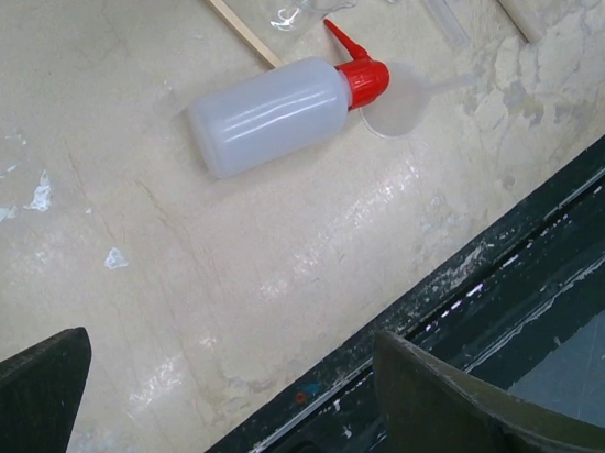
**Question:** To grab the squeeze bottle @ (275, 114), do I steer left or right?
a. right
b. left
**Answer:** a

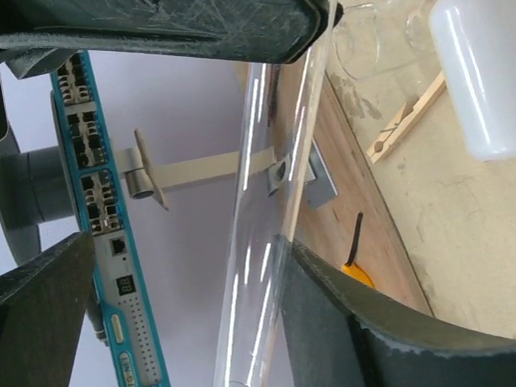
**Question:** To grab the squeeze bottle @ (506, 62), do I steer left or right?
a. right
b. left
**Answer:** a

